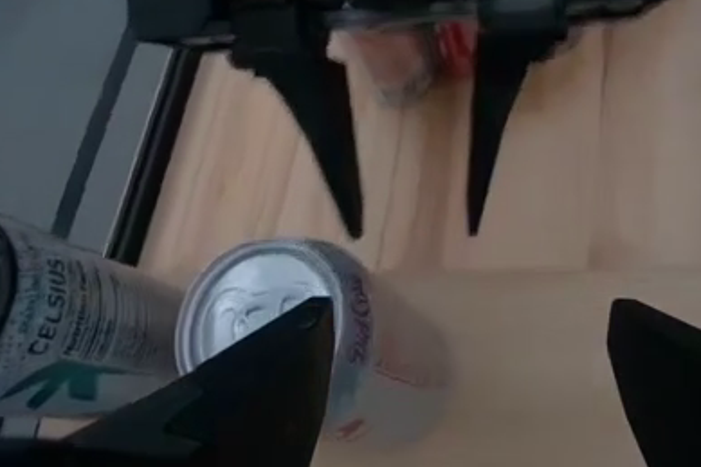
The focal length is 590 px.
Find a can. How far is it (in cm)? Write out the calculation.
Pixel: (9, 327)
Edge pixels: (5, 415), (19, 223)
Apparent span = √((19 - 5)² + (415 - 223)²) = 193 px
Real span ≈ 5.3 cm
Distance from the camera = focal length · real span / apparent span = 590 · 5.3 / 193 = 16.2 cm
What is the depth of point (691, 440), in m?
0.08
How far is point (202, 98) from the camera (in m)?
0.55
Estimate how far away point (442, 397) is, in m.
0.27
